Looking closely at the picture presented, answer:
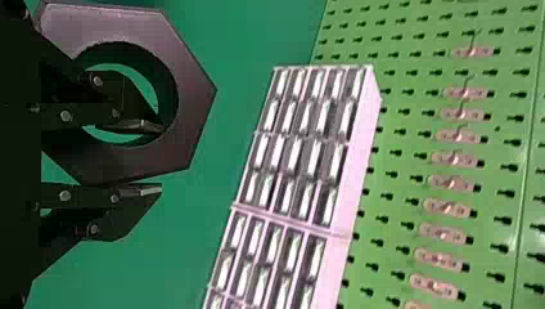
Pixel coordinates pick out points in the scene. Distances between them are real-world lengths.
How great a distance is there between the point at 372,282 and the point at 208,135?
437mm

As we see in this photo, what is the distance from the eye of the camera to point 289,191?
1.743ft

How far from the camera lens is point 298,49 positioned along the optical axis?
733mm

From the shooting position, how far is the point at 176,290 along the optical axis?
49.3cm

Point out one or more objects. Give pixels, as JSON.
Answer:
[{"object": "nut", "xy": [194, 97]}]

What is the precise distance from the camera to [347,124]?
504mm

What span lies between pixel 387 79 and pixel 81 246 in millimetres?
686

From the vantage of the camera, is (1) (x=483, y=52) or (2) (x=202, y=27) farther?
(1) (x=483, y=52)

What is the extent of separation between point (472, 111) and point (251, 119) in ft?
1.511

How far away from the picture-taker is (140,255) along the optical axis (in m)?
0.424

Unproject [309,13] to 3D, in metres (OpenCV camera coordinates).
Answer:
(0.097, -0.392, 0.755)

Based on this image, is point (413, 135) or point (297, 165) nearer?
point (297, 165)

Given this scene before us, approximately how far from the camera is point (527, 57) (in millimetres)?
551

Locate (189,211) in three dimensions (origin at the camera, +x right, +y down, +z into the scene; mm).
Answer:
(-151, 98, 497)

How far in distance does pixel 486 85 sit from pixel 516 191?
222 mm

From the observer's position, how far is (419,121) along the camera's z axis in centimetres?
61.1

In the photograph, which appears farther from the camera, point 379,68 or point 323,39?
point 323,39

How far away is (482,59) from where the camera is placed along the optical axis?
587 mm
